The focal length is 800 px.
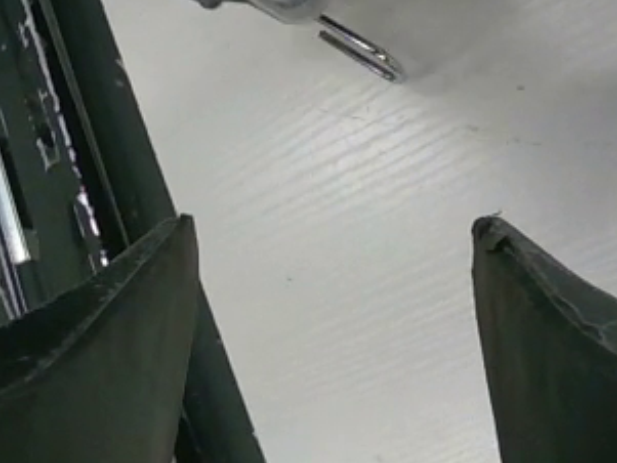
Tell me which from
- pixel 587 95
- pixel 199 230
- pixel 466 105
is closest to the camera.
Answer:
pixel 587 95

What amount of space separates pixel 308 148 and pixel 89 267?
0.134 meters

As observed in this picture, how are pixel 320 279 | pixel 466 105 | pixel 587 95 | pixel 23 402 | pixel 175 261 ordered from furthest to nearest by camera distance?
pixel 320 279 → pixel 466 105 → pixel 587 95 → pixel 175 261 → pixel 23 402

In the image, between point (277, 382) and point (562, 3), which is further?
point (277, 382)

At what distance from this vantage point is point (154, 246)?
0.127 meters

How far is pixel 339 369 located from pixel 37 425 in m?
0.281

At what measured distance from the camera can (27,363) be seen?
8.4 cm

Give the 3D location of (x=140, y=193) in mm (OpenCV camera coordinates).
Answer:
(-84, -20, 405)

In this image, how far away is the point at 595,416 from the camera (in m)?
0.080

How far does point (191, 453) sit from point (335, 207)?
0.140 m

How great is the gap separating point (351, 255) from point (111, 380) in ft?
0.835

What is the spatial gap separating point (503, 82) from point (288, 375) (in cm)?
15.7

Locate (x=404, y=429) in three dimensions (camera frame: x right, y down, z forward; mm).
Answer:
(40, 80, 335)

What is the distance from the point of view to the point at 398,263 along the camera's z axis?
337 mm

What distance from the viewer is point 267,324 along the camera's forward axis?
36.6 cm

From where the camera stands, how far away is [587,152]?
0.992ft

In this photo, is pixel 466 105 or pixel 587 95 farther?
pixel 466 105

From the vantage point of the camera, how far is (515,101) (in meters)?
0.315

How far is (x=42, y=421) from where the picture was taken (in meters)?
0.075

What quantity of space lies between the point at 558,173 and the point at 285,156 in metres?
0.122

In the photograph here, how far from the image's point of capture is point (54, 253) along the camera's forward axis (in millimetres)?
421

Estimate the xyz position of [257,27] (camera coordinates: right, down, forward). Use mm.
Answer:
(-24, -96, 371)

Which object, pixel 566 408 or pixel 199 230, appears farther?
pixel 199 230
